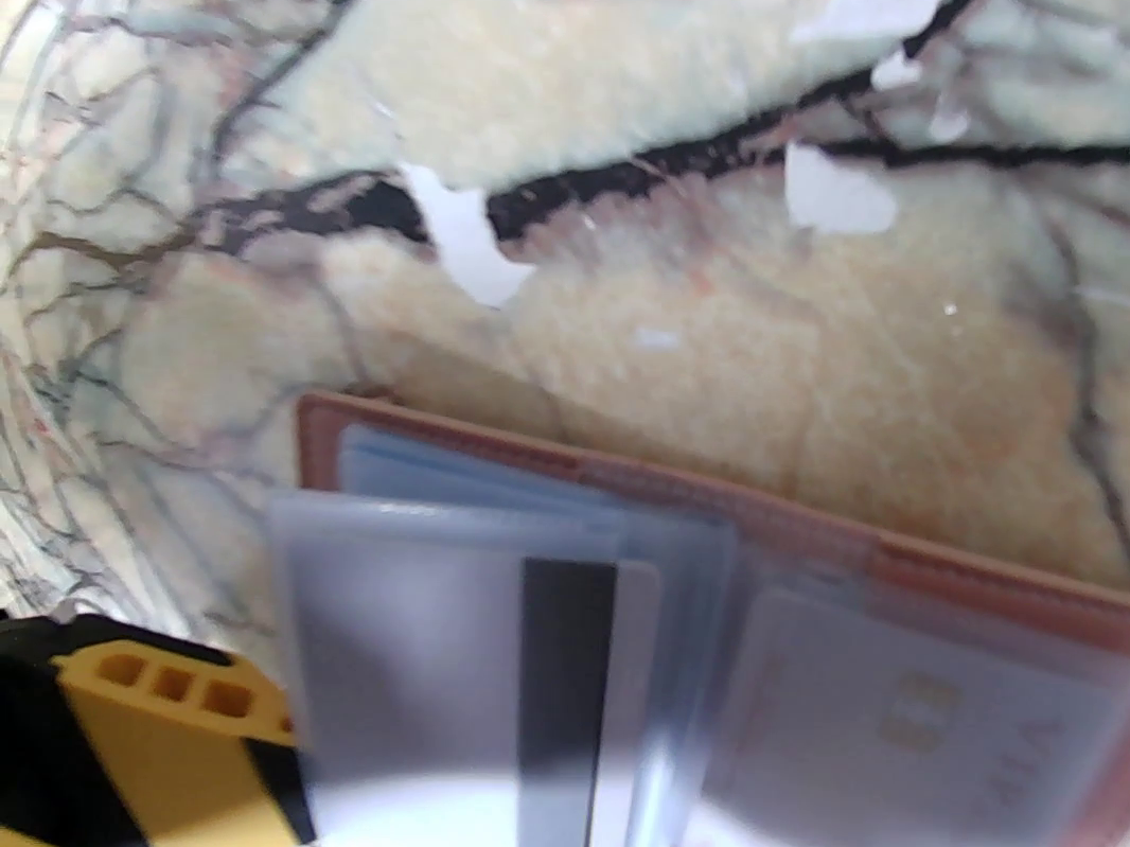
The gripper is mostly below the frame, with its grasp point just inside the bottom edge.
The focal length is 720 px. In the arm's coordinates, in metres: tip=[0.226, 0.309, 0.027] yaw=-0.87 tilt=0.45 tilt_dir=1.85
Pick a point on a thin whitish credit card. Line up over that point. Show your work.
Thin whitish credit card: pixel (567, 669)
Where the gripper would land: (668, 761)
Offset right in the picture ≈ -0.014 m
Offset up in the picture ≈ 0.017 m
Picture right, in the arm's axes = (cos(yaw), sin(yaw)) = (cos(-0.87), sin(-0.87)) = (0.645, -0.764)
Picture up, in the arm's axes = (-sin(yaw), cos(yaw)) = (0.764, 0.645)
Move = offset right × picture right + offset up × picture up = -0.014 × (0.645, -0.764) + 0.017 × (0.764, 0.645) = (0.004, 0.022) m
New position = tip + move = (0.226, 0.309) + (0.004, 0.022) = (0.230, 0.331) m
Distance to move = √(0.004² + 0.022²) = 0.022 m
Already lined up (within 0.02 m)? 0.022 ≥ 0.02, so no
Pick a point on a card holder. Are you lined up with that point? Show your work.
Card holder: pixel (955, 567)
Where the gripper would land: (668, 761)
Offset right in the picture ≈ 0.037 m
Offset up in the picture ≈ 0.037 m
Picture right, in the arm's axes = (cos(yaw), sin(yaw)) = (cos(-0.87), sin(-0.87)) = (0.645, -0.764)
Picture up, in the arm's axes = (-sin(yaw), cos(yaw)) = (0.764, 0.645)
Move = offset right × picture right + offset up × picture up = 0.037 × (0.645, -0.764) + 0.037 × (0.764, 0.645) = (0.052, -0.004) m
New position = tip + move = (0.226, 0.309) + (0.052, -0.004) = (0.278, 0.305) m
Distance to move = √(0.052² + (-0.004)²) = 0.052 m
Lined up (within 0.02 m)? 0.052 ≥ 0.02, so no
